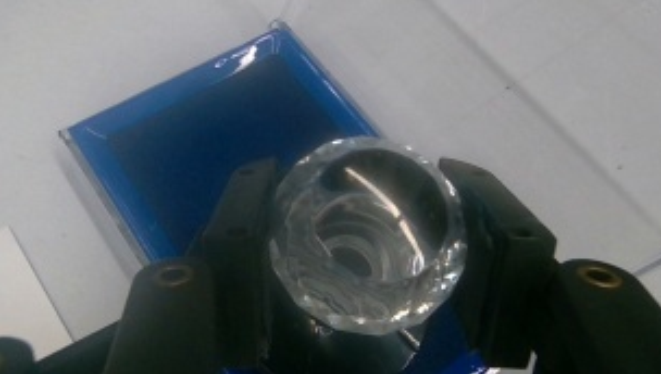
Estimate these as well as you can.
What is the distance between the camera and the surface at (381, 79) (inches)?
About 7.5 inches

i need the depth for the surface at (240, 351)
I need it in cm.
About 8.1 centimeters

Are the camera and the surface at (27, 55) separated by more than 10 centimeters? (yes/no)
Yes

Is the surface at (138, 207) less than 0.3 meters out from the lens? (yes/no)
Yes

